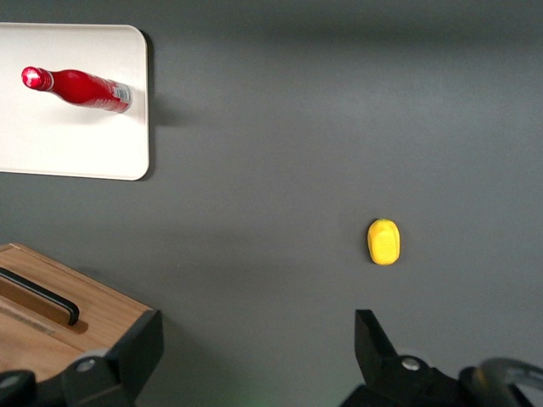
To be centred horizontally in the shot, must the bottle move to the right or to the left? right
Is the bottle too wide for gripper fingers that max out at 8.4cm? no
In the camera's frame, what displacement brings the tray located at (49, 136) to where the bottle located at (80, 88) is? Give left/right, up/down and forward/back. right: 15.1cm, then up: 3.5cm, then back: 15.3cm
